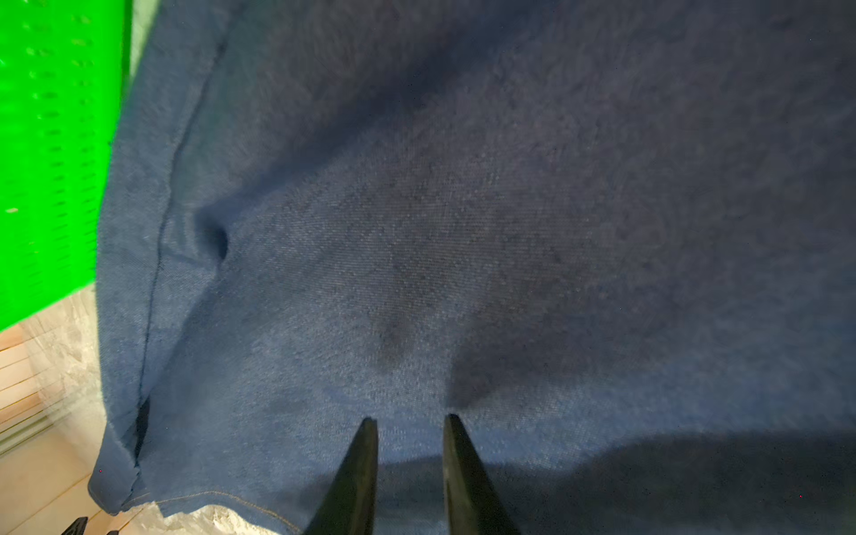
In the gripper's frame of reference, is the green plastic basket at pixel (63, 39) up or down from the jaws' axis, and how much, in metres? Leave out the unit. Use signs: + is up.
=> 0.105
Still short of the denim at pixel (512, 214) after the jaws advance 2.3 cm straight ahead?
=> No.
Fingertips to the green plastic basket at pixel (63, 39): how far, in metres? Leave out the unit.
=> 0.167
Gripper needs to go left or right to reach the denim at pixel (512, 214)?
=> right
